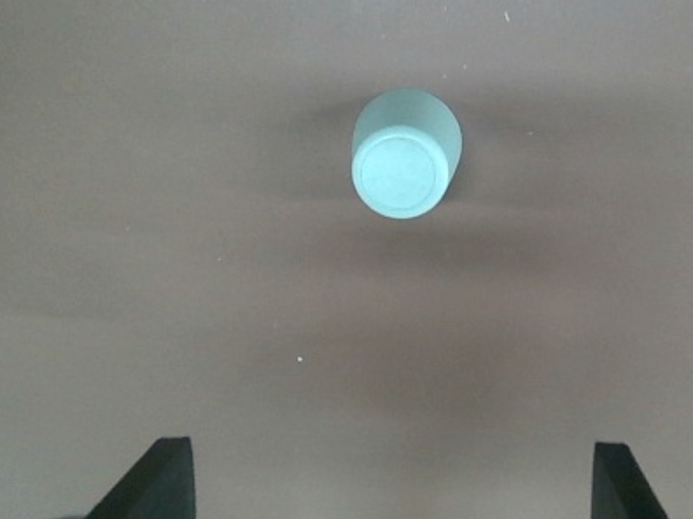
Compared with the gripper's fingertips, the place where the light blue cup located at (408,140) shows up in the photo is higher.
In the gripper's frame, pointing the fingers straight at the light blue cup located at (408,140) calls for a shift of 0.3 in to the left and 2.9 in up.
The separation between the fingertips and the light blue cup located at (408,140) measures 9.5 in.
